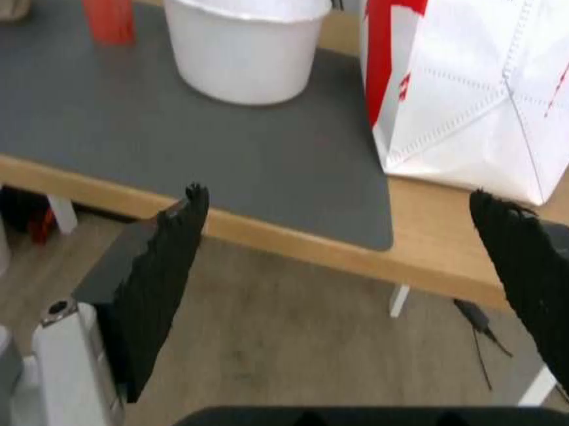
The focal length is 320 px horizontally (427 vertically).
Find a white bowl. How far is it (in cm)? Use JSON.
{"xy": [242, 42], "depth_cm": 35.7}
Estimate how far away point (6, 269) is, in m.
1.092
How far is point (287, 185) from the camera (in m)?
0.326
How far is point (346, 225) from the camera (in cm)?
30.8
